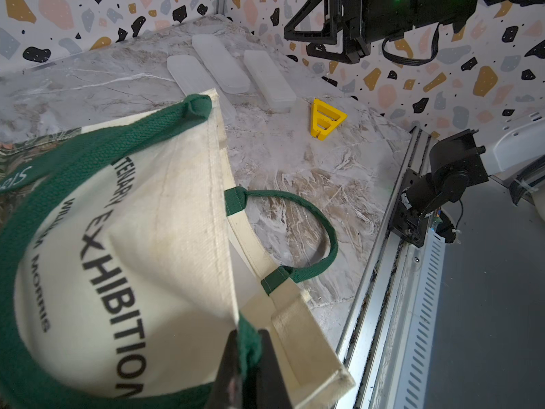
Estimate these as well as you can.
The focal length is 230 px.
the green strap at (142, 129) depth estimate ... 15.4 centimeters
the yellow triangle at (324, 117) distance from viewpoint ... 59.7 centimeters
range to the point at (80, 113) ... 39.2 centimeters
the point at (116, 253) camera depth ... 11.4 centimeters
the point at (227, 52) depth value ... 64.3 centimeters
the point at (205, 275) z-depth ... 10.0 centimeters
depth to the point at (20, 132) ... 33.7 centimeters
